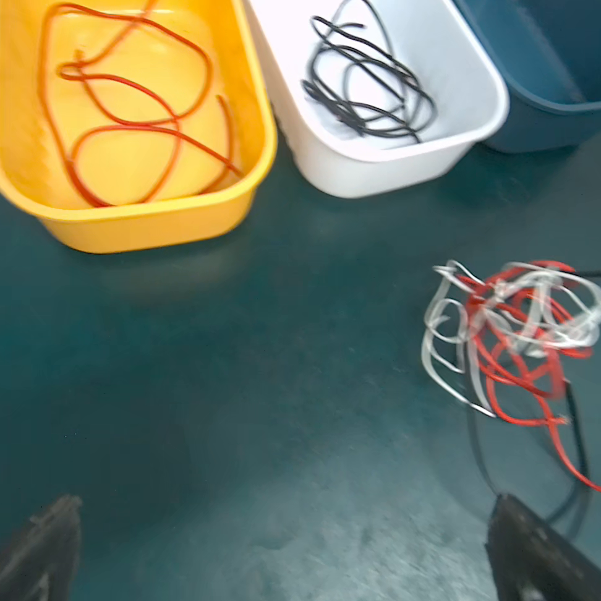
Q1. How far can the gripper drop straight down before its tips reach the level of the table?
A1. about 16.2cm

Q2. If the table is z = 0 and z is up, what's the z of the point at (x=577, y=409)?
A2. about 0.0cm

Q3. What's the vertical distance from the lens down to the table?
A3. about 26.7cm

